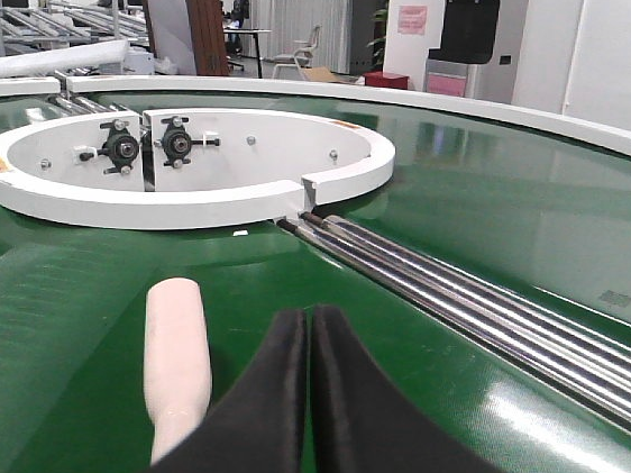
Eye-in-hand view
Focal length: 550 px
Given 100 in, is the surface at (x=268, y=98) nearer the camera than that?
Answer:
yes
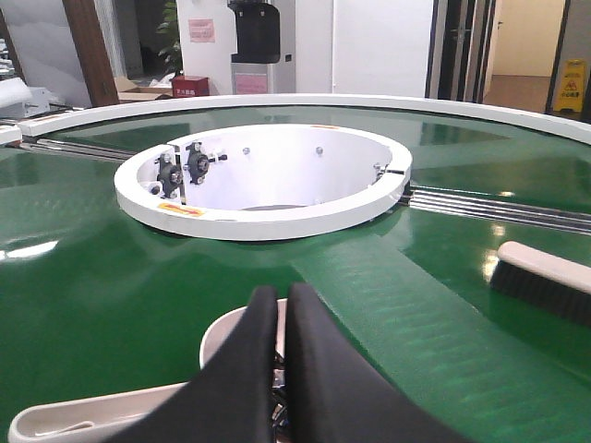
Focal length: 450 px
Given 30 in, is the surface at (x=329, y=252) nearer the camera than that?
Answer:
yes
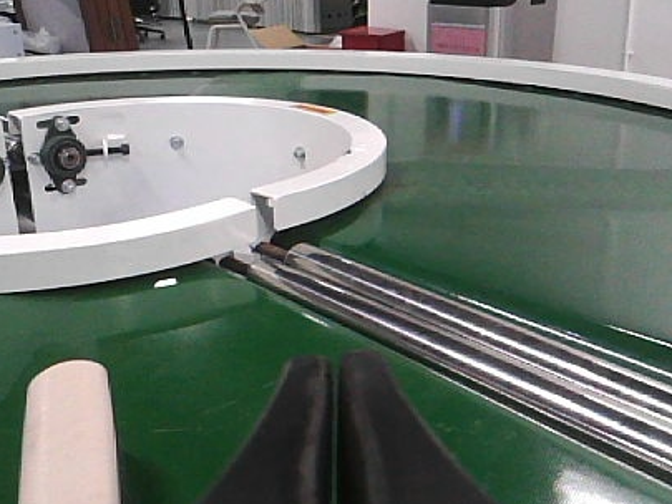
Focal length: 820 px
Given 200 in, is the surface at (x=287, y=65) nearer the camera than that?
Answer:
yes
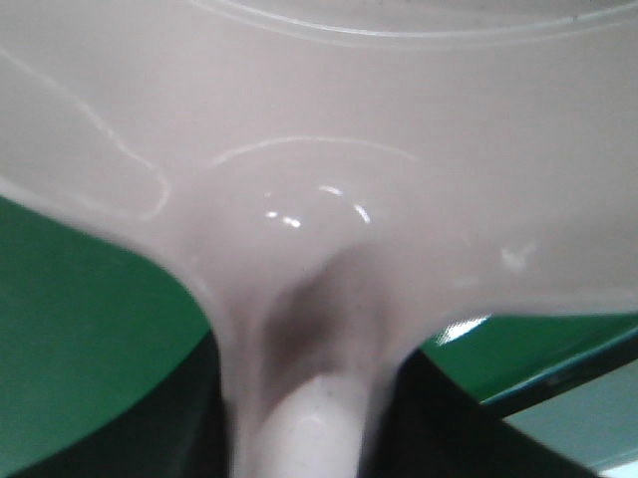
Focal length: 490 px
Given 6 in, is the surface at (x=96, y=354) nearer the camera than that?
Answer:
no
